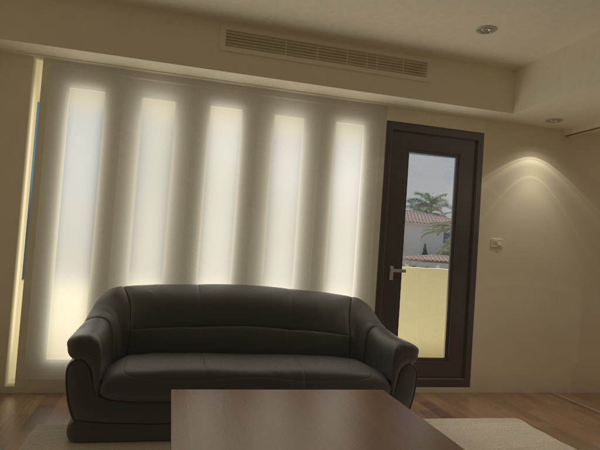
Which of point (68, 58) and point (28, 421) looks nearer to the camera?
point (28, 421)

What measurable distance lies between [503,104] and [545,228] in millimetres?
1348

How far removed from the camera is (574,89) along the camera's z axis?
4.00 m

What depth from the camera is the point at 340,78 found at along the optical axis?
433 centimetres

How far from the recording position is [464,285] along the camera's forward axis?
493cm

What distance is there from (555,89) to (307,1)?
7.00 feet

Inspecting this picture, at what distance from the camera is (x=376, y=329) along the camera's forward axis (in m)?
4.09

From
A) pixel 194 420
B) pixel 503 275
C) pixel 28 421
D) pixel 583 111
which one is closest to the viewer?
pixel 194 420

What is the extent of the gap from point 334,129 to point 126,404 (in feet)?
9.10

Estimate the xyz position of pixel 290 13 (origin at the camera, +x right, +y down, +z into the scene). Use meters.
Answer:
(-0.07, -1.58, 3.88)

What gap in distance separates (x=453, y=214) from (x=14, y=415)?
12.9 ft

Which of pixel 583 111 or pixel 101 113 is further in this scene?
pixel 583 111

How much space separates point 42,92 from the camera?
13.3 ft

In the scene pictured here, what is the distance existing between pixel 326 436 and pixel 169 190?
265cm

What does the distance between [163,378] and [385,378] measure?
1493 millimetres

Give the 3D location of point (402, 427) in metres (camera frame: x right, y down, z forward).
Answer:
(0.47, 0.93, 2.38)

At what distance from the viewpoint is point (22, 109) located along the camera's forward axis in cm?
402

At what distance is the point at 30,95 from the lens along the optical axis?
4.05 metres

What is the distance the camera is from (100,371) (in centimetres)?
314

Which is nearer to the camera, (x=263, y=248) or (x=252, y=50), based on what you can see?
(x=252, y=50)

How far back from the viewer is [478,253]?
16.2 ft

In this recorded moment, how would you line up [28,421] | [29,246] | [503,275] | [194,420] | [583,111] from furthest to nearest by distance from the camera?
[503,275] > [583,111] > [29,246] > [28,421] > [194,420]

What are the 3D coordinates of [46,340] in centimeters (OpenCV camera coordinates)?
(-196, 89, 401)
